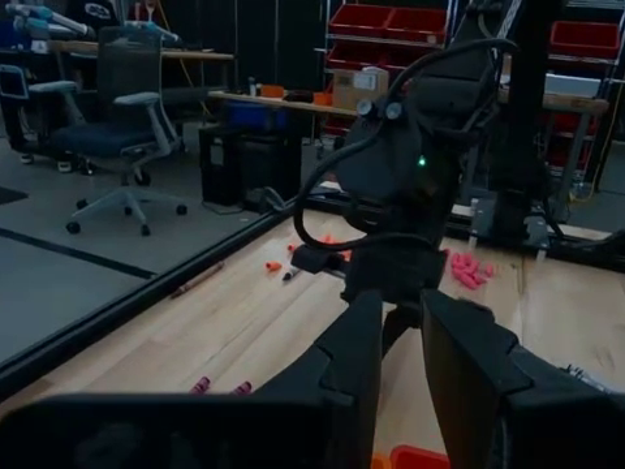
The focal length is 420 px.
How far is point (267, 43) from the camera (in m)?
4.50
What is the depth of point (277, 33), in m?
4.46
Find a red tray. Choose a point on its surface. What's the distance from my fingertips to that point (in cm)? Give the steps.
Where the fingertips would meet: pixel (408, 311), depth ≈ 11.0 cm
Red tray: pixel (417, 24), depth ≈ 352.2 cm
Ahead = object depth - fingertip depth = 352.2 - 11.0 = 341.2 cm
Right of the fingertips ≈ 38.8 cm
Down from the fingertips ≈ -181.4 cm
Distance = √(ahead² + right² + down²) = √(341.2² + 38.8² + (-181.4)²) = 388.4 cm
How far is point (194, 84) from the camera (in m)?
3.91
